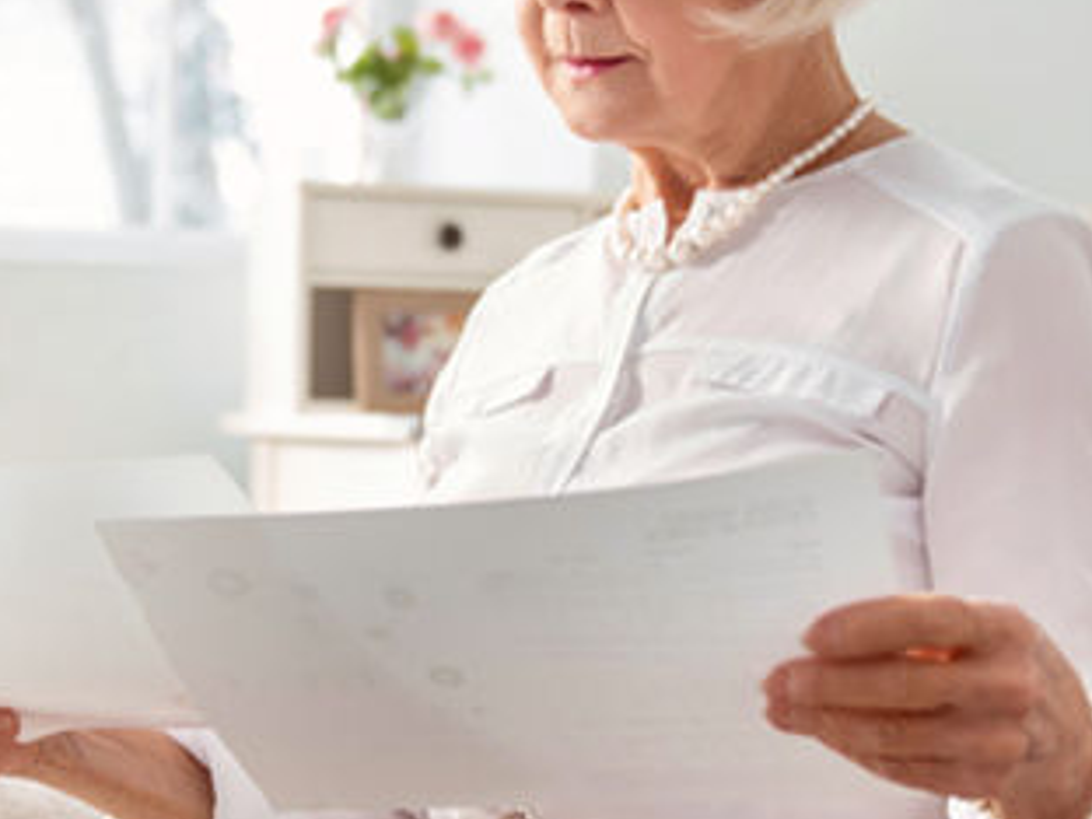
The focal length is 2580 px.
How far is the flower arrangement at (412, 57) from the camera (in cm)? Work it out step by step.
Endpoints: (314, 48), (487, 56)
True size ≈ 23.8 cm
Size in pixels = √((487 − 314)² + (56 − 48)²) = 173 px
Distance from the camera = focal length × true size / size in pixels = 2580 × 23.8 / 173 = 354.9 cm
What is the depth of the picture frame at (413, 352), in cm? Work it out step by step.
Endpoints: (410, 290), (410, 415)
True size ≈ 16.1 cm
Size in pixels = 415 − 290 = 125 px
Distance from the camera = focal length × true size / size in pixels = 2580 × 16.1 / 125 = 332.3 cm
